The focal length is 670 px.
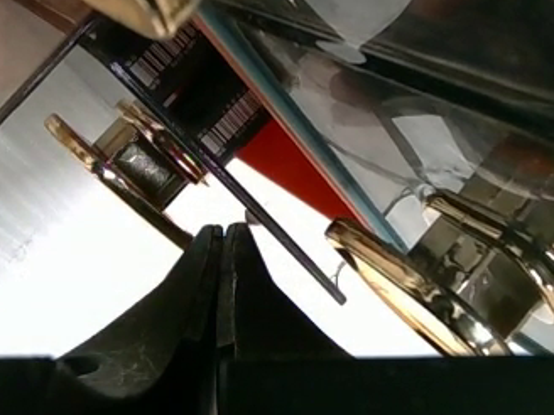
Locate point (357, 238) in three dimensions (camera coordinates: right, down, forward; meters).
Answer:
(0.010, 0.004, 0.087)

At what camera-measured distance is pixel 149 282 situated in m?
0.20

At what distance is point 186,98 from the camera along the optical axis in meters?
0.13

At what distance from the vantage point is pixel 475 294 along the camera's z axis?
3.30 inches

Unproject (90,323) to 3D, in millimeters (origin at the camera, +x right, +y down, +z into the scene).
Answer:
(-55, 34, 196)

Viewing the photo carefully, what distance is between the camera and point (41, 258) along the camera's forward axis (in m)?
0.18

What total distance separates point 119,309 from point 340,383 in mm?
176

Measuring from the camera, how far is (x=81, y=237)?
183 mm

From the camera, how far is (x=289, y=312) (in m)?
0.09

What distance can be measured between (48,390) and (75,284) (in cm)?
16.0

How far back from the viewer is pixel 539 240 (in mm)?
84

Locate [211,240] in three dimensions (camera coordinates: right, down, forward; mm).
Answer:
(-13, 6, 131)

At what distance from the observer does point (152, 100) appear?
4.95 inches

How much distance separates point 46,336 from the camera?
0.620 feet

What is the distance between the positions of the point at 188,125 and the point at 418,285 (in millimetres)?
65
